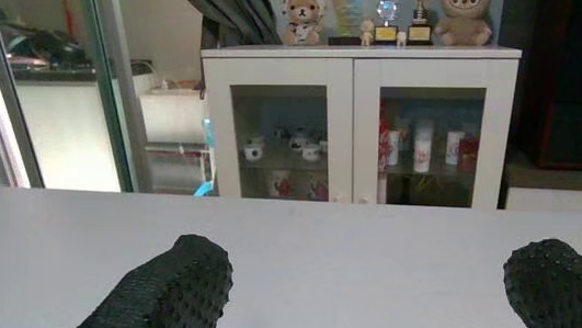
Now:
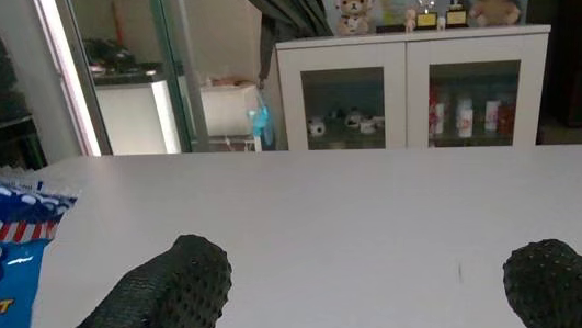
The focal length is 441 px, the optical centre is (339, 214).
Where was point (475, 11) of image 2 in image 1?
[440, 27]
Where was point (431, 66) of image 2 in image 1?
[383, 88]
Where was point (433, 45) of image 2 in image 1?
[385, 64]
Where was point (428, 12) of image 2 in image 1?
[387, 25]
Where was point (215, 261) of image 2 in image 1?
on the gripper
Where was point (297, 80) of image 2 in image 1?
[227, 96]
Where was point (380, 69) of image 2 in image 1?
[324, 88]
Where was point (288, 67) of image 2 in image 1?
[217, 79]
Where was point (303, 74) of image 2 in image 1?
[234, 88]
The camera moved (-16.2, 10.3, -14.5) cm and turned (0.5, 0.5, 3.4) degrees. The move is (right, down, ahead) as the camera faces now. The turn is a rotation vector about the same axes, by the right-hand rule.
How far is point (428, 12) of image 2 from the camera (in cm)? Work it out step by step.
In image 1: (387, 25)
Lens distortion: small
Corrected for the turn = (387, 25) rotated by (-0.5, -0.5, -3.4) degrees = (372, 27)
Shift in x = 372 − 428 = -56 px
Pixels from centre = 372 − 339 = 33 px
Depth = (focal length × move right − pixels from centre × move ahead) / shift = (441 × (-16.2) − 33 × (-14.5)) / (-56) = (-7144.2 − (-478.5)) / (-56) = -6665.7 / (-56) = 119.0 cm
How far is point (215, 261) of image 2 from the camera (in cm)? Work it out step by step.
In image 1: it moves with the camera, so can't triangulate
Depth by eye ≈ 9.7 cm
